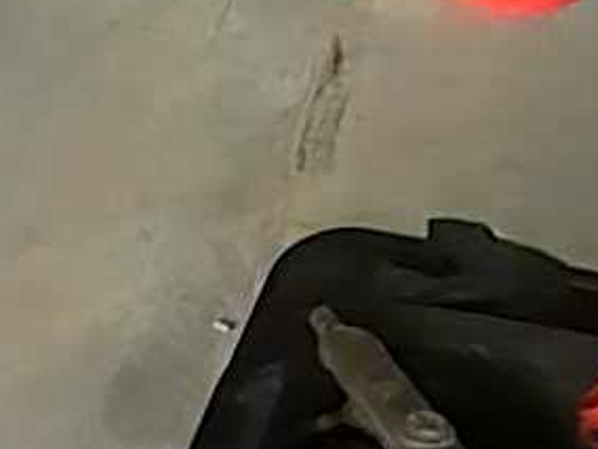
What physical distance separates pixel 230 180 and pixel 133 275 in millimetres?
216

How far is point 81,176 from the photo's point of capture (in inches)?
67.58

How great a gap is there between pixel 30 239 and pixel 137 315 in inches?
8.02

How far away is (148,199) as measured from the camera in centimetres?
169.5

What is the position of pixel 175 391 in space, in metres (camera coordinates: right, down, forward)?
(-0.150, 0.205, 1.466)

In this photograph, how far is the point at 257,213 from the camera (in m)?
1.702

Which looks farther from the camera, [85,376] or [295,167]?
[295,167]

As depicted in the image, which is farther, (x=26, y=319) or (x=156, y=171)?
(x=156, y=171)

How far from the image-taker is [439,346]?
0.520 metres

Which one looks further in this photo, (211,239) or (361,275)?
(211,239)

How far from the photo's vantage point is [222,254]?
1604 mm

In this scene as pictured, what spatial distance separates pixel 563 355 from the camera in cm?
51.4

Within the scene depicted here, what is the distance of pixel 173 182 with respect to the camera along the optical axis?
5.619ft

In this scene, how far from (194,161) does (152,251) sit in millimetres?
182

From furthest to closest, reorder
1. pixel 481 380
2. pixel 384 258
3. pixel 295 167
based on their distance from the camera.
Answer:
pixel 295 167, pixel 384 258, pixel 481 380

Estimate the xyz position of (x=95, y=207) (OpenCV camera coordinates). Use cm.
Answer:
(-28.5, -2.5, 168.1)

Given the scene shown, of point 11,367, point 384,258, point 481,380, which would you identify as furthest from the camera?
point 11,367

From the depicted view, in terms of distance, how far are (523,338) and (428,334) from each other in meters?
0.037

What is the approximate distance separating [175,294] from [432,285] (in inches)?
40.75

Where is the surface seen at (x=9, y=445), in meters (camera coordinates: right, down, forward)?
(-0.342, 0.265, 1.389)

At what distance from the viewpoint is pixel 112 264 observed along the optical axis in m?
1.585

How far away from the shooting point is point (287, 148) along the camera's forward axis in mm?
1724

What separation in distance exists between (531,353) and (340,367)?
7.6cm
